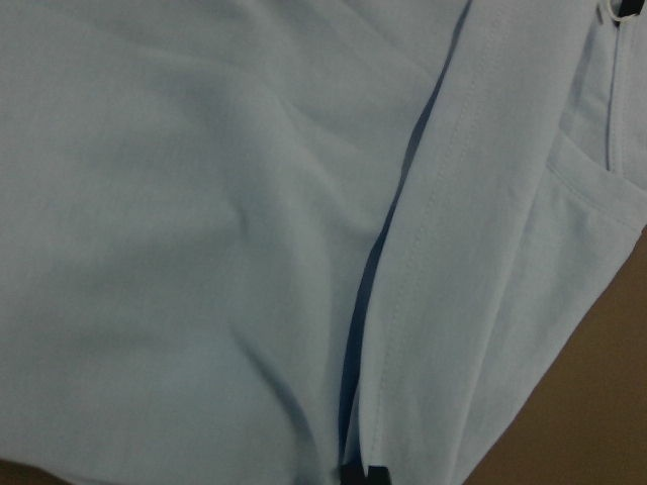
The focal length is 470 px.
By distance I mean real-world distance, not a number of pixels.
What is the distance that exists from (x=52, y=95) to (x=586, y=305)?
218 mm

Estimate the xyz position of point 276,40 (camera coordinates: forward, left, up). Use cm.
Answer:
(17.4, 1.8, 7.4)

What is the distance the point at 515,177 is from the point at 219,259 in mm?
120

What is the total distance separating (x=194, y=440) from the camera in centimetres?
15.3

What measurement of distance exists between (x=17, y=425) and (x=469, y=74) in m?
0.203

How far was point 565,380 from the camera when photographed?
0.192 metres

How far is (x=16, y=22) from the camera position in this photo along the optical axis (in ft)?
0.501

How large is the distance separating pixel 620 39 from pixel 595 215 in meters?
0.083

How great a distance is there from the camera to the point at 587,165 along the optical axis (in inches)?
7.92

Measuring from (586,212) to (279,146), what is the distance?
0.133m

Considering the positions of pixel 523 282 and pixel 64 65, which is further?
pixel 523 282

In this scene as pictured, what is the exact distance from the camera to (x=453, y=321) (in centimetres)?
17.4

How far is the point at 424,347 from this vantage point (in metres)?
0.171

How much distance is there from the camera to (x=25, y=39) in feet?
0.502

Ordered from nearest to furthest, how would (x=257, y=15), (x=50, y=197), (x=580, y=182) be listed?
(x=50, y=197) < (x=257, y=15) < (x=580, y=182)

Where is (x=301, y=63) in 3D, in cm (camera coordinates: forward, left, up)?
(17.5, 0.9, 6.7)

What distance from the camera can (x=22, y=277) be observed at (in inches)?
5.69

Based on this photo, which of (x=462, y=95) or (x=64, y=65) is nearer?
(x=64, y=65)

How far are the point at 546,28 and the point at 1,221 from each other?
220 mm

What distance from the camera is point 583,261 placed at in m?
0.197

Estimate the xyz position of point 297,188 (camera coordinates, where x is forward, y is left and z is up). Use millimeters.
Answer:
(170, 10, 19)

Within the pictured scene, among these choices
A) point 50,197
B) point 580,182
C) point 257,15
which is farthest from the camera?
point 580,182

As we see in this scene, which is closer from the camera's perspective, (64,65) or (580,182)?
(64,65)
